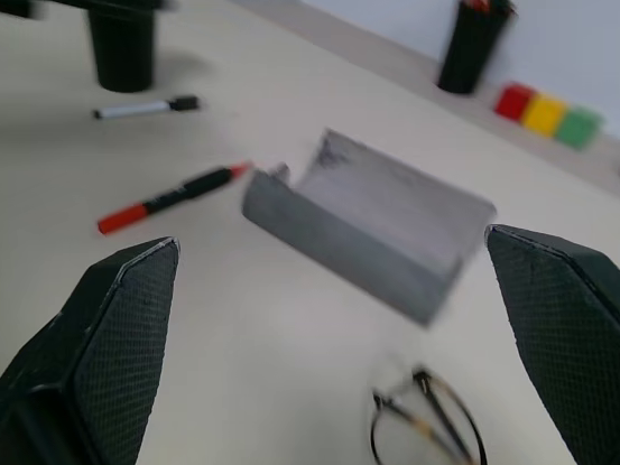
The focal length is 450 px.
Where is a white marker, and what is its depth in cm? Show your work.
Location: (144, 107)
Edges: (93, 112), (200, 102)
Span in pixels = sqrt((200 - 93)^2 + (112 - 102)^2) = 107 px
Physical span ≈ 10.4 cm
Distance = focal length * physical span / span in pixels = 450 * 10.4 / 107 = 43.7 cm
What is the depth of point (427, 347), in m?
0.260
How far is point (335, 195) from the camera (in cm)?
37.4
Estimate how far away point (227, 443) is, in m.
0.198
